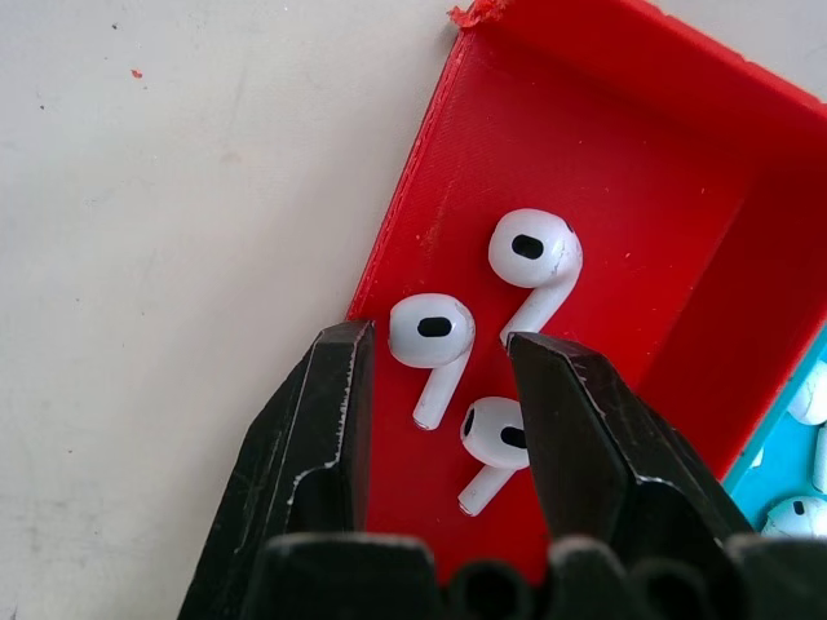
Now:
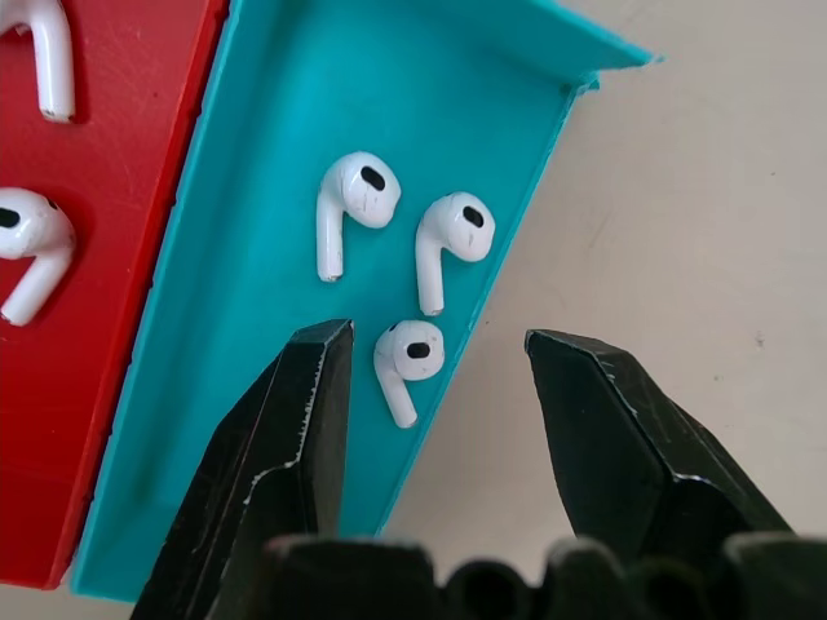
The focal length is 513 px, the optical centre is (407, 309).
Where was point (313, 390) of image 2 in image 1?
on the gripper
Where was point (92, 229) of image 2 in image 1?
hidden
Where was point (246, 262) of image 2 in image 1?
hidden
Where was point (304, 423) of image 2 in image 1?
on the gripper
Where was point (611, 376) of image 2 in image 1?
on the gripper
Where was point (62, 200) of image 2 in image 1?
hidden
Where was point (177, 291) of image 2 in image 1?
hidden
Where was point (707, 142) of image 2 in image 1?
out of view
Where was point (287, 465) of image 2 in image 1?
on the gripper
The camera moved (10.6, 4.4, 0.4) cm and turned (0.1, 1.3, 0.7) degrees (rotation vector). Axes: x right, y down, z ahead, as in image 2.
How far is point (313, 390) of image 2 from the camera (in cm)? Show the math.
In image 1: it moves with the camera, so can't triangulate
Depth by eye ≈ 7.1 cm
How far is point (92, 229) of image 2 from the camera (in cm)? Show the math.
In image 1: hidden, so can't triangulate
Depth by eye ≈ 11.5 cm
